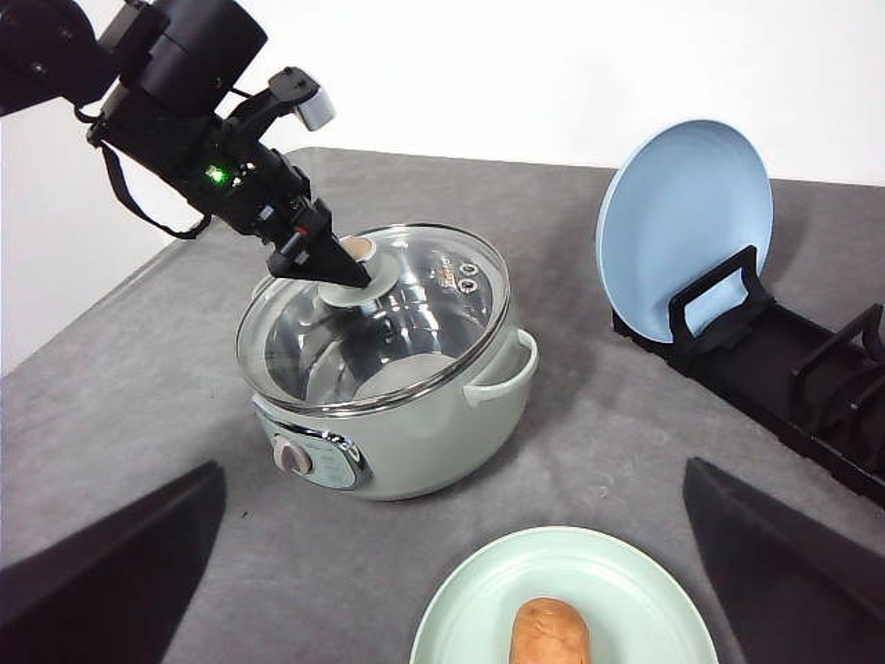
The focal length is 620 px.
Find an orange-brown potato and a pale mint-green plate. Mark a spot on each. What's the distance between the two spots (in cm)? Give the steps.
Orange-brown potato: pixel (551, 635), depth ≈ 39.5 cm
Pale mint-green plate: pixel (643, 621), depth ≈ 43.3 cm
Difference in the image plane ≈ 7.0 cm
Depth difference = 43.3 - 39.5 = 3.8 cm
Straight-line distance = sqrt(difference in the image plane^2 + depth difference^2) = sqrt(7.0^2 + 3.8^2) = 8.0 cm
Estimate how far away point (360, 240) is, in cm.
51.9
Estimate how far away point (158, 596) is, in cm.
9.2
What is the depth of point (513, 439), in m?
0.575
